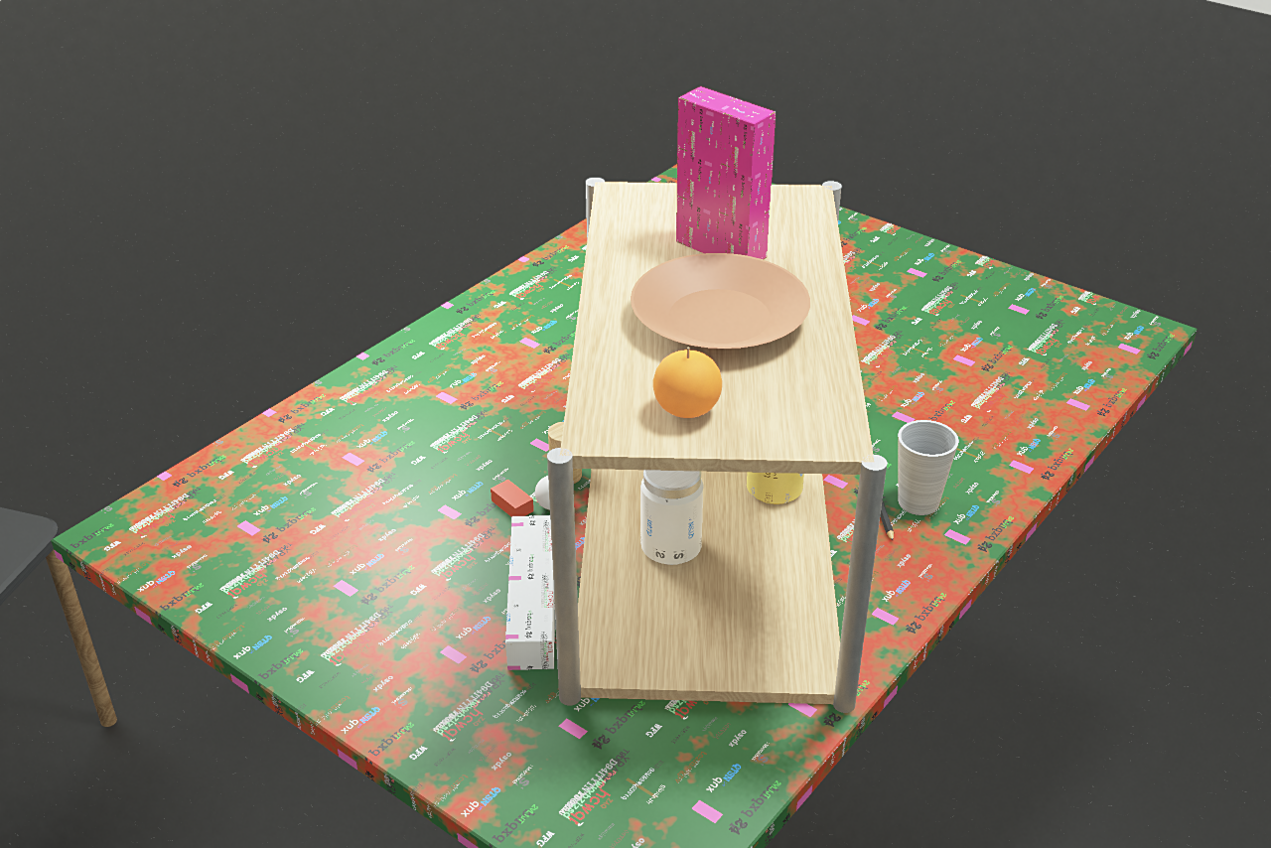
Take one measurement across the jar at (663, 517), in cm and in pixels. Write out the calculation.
Physical span ≈ 6.3 cm
Edges: (641, 517), (701, 517)
Apparent span = 701 - 641 = 60 px
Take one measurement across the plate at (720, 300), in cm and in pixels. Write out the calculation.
Physical span ≈ 17.5 cm
Edges: (631, 300), (809, 300)
Apparent span = 809 - 631 = 178 px
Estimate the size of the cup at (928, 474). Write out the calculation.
Physical span ≈ 10.6 cm
Edges: (928, 420), (928, 513)
Apparent span = 513 - 420 = 93 px
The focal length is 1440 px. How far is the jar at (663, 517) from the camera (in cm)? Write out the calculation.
Depth = focal length × physical span / apparent span = 1440 × 6.3 / 60 = 151.2 cm
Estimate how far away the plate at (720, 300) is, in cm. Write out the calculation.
Depth = focal length × physical span / apparent span = 1440 × 17.5 / 178 = 141.6 cm
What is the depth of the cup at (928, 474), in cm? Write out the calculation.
Depth = focal length × physical span / apparent span = 1440 × 10.6 / 93 = 164.1 cm
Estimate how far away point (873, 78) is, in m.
4.875
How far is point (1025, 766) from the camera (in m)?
2.517
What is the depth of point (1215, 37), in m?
5.161
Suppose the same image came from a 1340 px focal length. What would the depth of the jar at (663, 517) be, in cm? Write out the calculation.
Depth = focal length × physical span / apparent span = 1340 × 6.3 / 60 = 140.7 cm
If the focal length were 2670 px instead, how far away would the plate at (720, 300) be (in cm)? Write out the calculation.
Depth = focal length × physical span / apparent span = 2670 × 17.5 / 178 = 262.5 cm
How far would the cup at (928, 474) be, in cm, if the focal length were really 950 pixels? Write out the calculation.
Depth = focal length × physical span / apparent span = 950 × 10.6 / 93 = 108.3 cm
